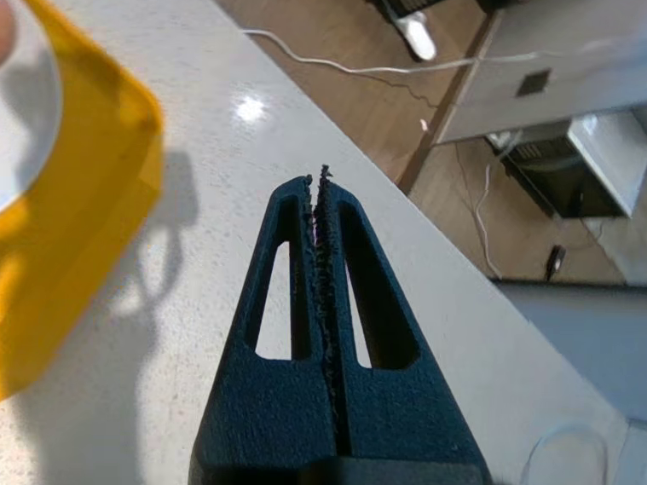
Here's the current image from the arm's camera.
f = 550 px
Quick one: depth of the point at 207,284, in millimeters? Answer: 481
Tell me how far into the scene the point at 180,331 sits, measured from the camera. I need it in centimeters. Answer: 46.5
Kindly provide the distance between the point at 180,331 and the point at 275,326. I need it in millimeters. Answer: 92
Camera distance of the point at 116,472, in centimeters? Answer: 43.1
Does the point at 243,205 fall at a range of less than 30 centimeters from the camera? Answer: nope
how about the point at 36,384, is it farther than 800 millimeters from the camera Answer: nope
